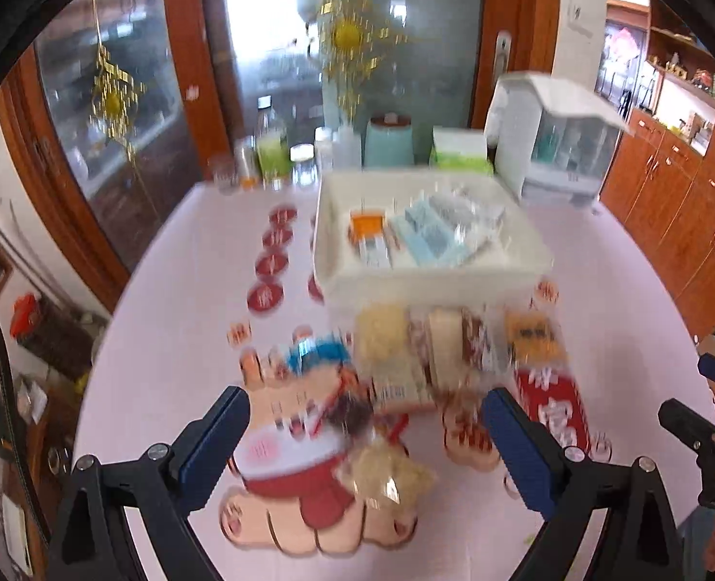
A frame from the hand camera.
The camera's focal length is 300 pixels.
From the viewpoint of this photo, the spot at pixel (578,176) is 47.0 centimeters away.
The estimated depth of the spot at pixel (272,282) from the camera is 43.3 centimeters.
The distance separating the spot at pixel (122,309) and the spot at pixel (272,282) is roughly 29.9 centimeters.
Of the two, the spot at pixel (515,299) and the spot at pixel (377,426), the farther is the spot at pixel (515,299).
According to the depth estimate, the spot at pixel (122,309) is 41.2 centimeters from the camera.
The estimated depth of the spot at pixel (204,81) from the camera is 47.8 centimeters.
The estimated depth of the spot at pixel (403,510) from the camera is 21.1 centimeters.
